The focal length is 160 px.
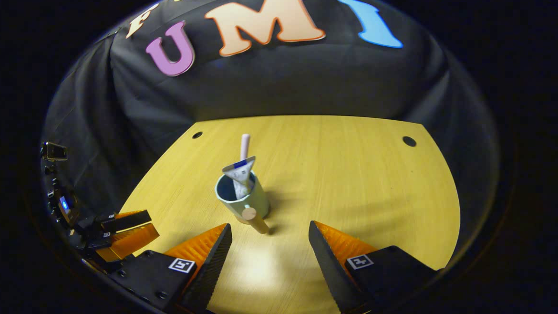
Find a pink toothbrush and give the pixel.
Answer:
(244, 147)

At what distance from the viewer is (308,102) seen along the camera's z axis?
2.235 feet

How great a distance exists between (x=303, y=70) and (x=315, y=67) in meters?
0.055

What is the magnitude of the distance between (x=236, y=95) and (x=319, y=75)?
1.365 ft

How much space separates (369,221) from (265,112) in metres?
0.720

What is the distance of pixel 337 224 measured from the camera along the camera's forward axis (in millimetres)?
378

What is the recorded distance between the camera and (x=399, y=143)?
1.836 ft

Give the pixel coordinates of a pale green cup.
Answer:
(245, 200)

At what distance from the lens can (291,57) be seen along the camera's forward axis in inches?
19.37

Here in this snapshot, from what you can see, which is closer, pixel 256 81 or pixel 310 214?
pixel 310 214

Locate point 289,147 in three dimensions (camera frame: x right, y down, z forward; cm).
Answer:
(4.8, -4.9, 67.9)

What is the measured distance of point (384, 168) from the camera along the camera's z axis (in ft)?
1.591

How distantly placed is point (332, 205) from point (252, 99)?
25.34 inches

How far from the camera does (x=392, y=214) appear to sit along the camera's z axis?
351mm

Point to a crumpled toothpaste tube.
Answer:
[240,171]

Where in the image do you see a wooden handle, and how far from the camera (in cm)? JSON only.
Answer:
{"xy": [254, 218], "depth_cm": 31.1}

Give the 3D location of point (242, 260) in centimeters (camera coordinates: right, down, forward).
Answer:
(-10.1, 33.7, 33.8)

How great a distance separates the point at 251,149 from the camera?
0.721m

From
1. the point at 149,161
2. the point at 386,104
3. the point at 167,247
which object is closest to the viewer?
the point at 167,247

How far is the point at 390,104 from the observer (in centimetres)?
54.5

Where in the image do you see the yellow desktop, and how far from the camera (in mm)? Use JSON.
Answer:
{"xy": [345, 177], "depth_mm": 498}

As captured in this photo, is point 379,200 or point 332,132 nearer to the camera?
point 379,200
